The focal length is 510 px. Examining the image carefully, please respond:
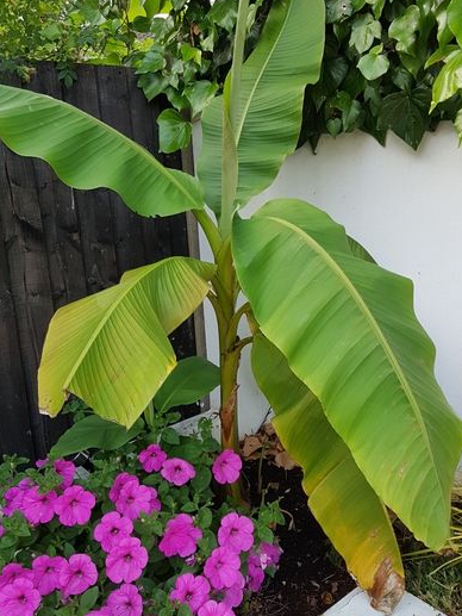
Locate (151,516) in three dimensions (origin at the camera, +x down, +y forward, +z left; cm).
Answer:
(54, 131, 20)

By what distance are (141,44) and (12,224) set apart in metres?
1.22

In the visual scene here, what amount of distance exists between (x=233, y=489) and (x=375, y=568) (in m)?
0.56

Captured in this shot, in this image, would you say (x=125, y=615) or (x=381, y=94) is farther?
(x=381, y=94)

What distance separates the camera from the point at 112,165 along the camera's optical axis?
1.39m

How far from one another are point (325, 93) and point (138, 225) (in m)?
1.01

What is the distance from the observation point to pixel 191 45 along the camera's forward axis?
7.25 feet

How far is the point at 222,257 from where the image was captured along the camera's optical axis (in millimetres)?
1487

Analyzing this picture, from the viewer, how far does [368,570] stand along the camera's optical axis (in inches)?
51.0

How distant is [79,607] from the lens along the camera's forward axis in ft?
4.00

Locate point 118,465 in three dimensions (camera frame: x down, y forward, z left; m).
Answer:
(0.48, 1.56, 0.34)

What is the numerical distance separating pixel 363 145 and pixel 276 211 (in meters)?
0.64

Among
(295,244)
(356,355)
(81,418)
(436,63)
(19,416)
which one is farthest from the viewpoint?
(19,416)

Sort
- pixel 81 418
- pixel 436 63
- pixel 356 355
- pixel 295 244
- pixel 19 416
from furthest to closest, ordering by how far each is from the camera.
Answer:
pixel 19 416
pixel 81 418
pixel 436 63
pixel 295 244
pixel 356 355

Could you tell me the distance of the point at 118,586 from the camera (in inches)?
52.2

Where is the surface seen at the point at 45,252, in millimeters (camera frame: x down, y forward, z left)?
(-227, 2102, 753)

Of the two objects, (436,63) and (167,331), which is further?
(436,63)

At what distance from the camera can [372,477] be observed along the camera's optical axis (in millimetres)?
948

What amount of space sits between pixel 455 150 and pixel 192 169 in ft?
4.31

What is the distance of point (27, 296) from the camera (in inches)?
81.8

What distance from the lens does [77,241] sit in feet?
7.18

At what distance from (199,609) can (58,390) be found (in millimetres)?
628

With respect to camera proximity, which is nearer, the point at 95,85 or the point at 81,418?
the point at 81,418
